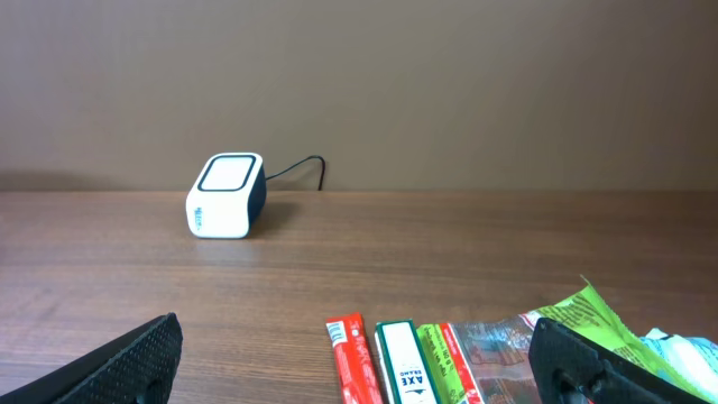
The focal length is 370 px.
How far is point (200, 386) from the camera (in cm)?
29.6
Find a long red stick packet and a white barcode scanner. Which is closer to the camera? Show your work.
Long red stick packet: pixel (344, 327), depth ~ 34.0 cm
White barcode scanner: pixel (228, 194), depth ~ 49.4 cm
Depths: 34.0 < 49.4
Closer: long red stick packet
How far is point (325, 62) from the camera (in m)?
0.554
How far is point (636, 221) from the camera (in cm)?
50.0
